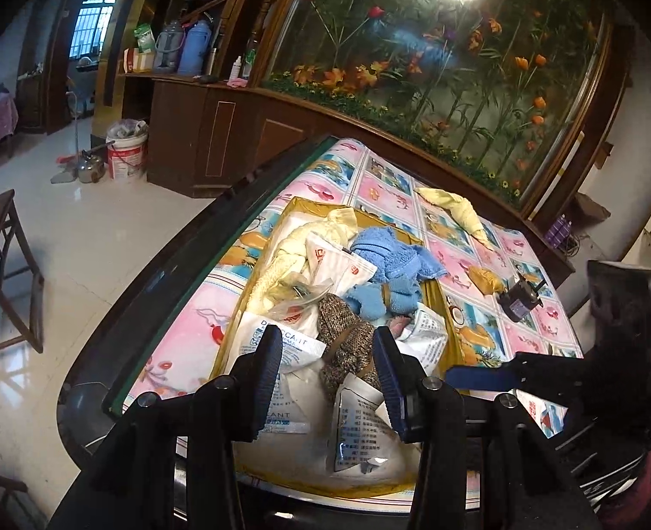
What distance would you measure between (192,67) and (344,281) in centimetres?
160.9

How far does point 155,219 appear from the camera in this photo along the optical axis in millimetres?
1238

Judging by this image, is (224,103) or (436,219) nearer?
(436,219)

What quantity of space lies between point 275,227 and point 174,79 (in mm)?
1463

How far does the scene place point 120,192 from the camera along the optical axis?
1268mm

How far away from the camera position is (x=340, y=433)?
134mm

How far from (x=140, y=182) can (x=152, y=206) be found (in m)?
0.32

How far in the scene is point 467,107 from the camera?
1109 mm

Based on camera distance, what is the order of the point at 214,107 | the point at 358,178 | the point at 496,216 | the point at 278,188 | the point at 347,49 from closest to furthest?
the point at 278,188 < the point at 358,178 < the point at 347,49 < the point at 214,107 < the point at 496,216

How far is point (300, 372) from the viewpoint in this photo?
0.18m

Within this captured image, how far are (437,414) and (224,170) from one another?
1.67 metres

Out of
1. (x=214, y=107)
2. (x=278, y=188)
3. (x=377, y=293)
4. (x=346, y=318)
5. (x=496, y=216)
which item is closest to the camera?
(x=346, y=318)

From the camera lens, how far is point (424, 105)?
1164 mm

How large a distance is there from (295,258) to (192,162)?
4.739 ft

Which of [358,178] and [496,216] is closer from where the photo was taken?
[358,178]

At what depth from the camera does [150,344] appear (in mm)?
162

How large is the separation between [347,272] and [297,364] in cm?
10.4

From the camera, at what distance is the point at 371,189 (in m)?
0.52

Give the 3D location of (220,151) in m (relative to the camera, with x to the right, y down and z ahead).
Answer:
(-0.611, -0.669, 1.370)

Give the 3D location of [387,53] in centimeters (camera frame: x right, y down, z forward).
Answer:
(31.2, -107.6, 100.3)

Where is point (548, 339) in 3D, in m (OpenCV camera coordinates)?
(0.458, 0.149, 0.385)

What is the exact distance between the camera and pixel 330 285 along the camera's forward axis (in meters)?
0.21
